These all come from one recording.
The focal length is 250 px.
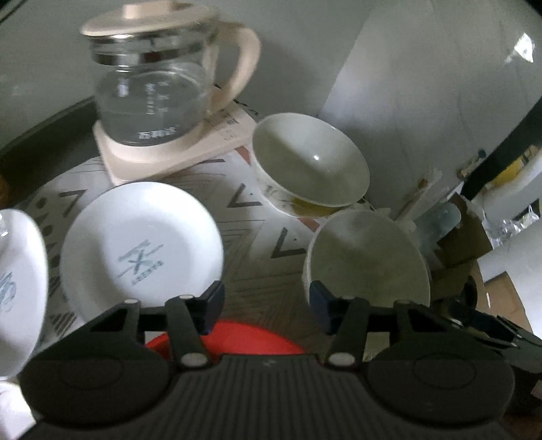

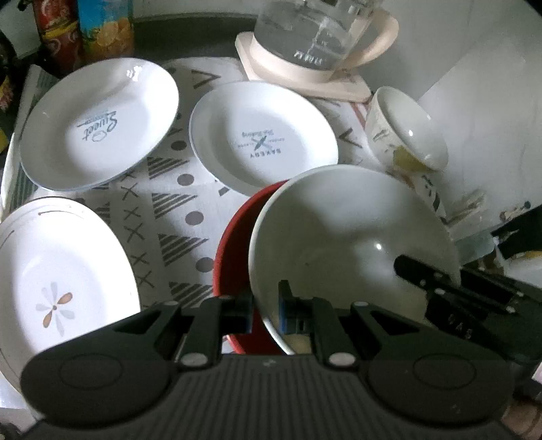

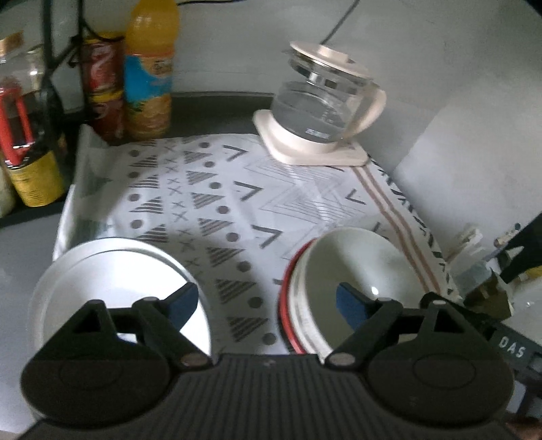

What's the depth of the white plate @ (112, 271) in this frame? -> About 24.5 cm
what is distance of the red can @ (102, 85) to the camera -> About 28.6 cm
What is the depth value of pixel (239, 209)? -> About 36.5 cm
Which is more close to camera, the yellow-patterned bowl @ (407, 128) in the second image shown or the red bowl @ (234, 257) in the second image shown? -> The red bowl
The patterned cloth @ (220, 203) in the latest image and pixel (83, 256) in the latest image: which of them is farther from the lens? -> The patterned cloth @ (220, 203) in the latest image
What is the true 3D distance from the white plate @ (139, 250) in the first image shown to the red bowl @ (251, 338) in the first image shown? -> About 16.1 cm
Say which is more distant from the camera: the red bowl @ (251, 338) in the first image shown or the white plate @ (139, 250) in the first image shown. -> The white plate
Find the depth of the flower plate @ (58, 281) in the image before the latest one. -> About 17.5 cm
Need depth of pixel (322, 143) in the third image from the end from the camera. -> About 34.2 cm
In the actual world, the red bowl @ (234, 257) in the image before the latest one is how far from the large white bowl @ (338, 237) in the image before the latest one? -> About 9.3 cm
